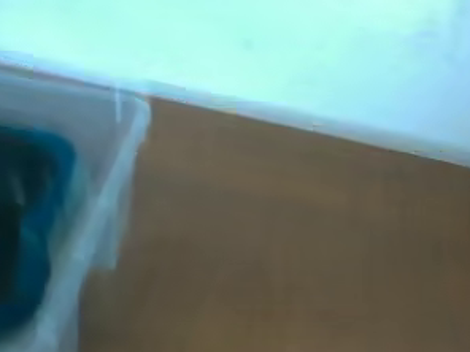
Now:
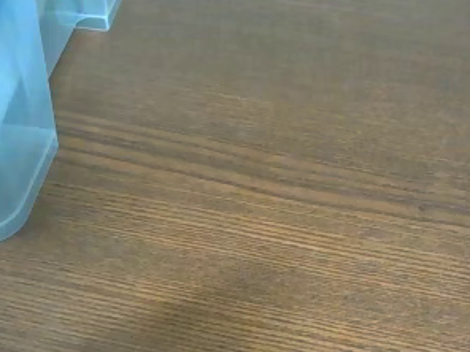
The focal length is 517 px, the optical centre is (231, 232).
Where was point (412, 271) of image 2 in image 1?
out of view
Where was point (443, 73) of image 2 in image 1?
[342, 312]
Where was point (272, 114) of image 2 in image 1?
[222, 344]
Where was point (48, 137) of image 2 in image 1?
out of view
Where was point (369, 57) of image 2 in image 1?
[293, 296]
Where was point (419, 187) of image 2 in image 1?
out of view
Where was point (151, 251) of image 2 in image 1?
out of view
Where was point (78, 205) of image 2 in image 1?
out of view
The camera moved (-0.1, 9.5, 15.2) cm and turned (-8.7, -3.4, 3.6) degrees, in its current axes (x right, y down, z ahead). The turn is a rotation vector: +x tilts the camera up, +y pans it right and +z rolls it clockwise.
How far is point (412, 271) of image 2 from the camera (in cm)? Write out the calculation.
Same point in image 1: out of view, so can't triangulate
Depth ≈ 23.8 cm
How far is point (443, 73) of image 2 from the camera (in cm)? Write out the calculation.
Same point in image 1: (342, 312)
Lens distortion: small
Without the rotation = (342, 312) rotated by (8.7, 3.4, -3.6) degrees = (376, 225)
Disparity in y = 225 - 73 = 152 px
Pixels from centre = 225 - 232 = -7 px
Depth = (focal length × move down - pixels from centre × move ahead) / disparity = (517 × 9.5 - (-7) × 15.2) / 152 = (4911.5 - (-106.4)) / 152 = 5017.9 / 152 = 33.0 cm
